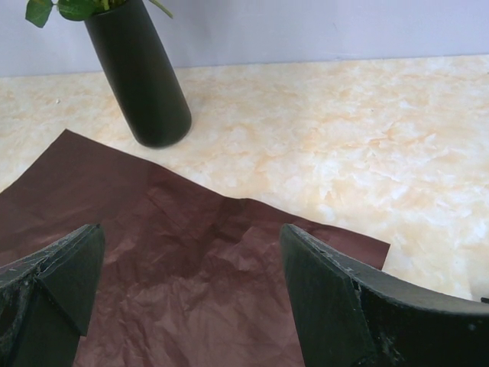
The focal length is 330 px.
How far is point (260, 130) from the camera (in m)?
0.50
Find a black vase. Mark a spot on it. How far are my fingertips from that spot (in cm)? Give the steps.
Where the fingertips would meet: at (189, 231), depth ≈ 14.9 cm
Black vase: at (137, 69), depth ≈ 42.7 cm
Ahead = object depth − fingertip depth = 42.7 − 14.9 = 27.8 cm
Right of the fingertips ≈ -7.4 cm
Down from the fingertips ≈ -17.1 cm
Straight-line distance = √(ahead² + right² + down²) = √(27.8² + (-7.4)² + (-17.1)²) = 33.5 cm
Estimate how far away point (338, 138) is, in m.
0.45
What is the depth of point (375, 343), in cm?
7.0
